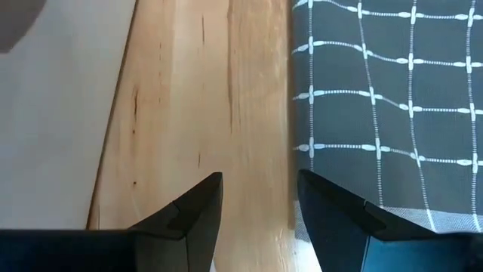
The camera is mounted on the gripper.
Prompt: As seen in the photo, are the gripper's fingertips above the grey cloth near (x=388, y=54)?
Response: No.

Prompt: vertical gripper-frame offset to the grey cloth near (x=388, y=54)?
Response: A correction of 5.3 centimeters up.

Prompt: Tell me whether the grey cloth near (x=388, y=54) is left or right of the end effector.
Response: Easy: right.

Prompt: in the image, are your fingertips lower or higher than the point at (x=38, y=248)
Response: The fingertips are higher in the image.

